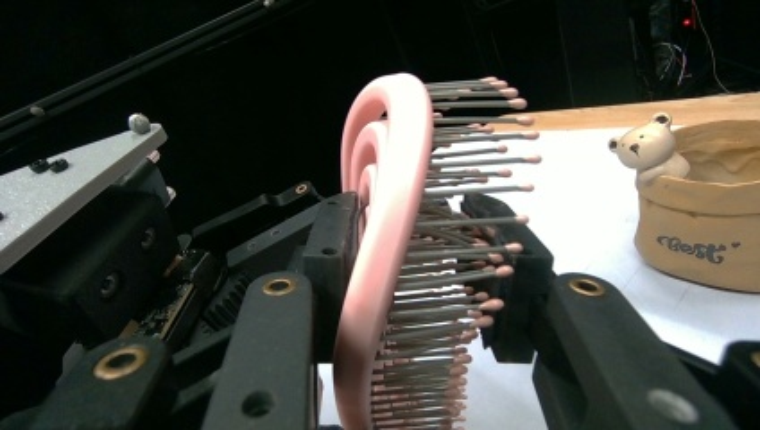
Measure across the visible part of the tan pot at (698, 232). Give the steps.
Physical size ≈ 9.4 cm
Opposite edges: (697, 126), (697, 282)
Size in pixels = 282 - 126 = 156 px
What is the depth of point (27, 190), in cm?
10.6
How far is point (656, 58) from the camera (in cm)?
160.4
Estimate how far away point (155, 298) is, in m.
0.130
